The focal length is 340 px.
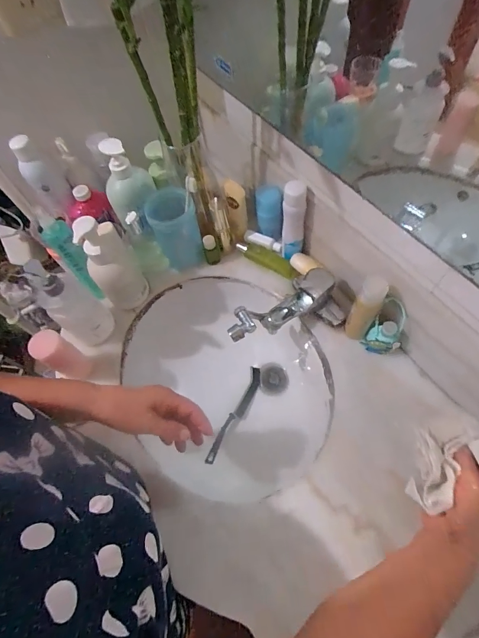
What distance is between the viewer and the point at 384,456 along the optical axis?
490 millimetres

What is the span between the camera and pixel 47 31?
54.1 centimetres

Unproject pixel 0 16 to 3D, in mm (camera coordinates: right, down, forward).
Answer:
(-369, -468, 533)

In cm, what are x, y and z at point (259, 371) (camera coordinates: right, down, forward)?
(4.4, 11.7, 76.1)

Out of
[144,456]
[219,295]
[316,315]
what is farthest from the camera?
[219,295]

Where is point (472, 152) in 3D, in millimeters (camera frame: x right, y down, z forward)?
(535, -382, 791)

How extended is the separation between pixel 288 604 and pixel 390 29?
110.2cm

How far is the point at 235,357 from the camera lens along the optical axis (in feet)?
2.564

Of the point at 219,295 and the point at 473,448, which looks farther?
the point at 219,295

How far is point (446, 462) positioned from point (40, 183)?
0.785 metres

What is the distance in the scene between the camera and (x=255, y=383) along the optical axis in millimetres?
754

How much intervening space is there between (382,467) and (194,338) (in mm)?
451

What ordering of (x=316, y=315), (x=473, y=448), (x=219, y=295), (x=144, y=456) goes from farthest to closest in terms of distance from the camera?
(x=219, y=295)
(x=316, y=315)
(x=144, y=456)
(x=473, y=448)

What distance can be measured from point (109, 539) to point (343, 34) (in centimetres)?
101.8

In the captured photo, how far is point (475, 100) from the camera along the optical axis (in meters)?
0.722

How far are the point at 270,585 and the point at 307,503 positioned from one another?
0.111 metres

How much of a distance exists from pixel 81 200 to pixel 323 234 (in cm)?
45.8

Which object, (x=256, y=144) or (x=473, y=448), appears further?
(x=256, y=144)

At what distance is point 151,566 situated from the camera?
0.923 feet

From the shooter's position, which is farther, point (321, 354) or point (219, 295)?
point (219, 295)

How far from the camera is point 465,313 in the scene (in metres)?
0.443

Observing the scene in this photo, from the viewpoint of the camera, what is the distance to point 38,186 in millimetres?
634

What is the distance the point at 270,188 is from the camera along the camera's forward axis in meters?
0.619
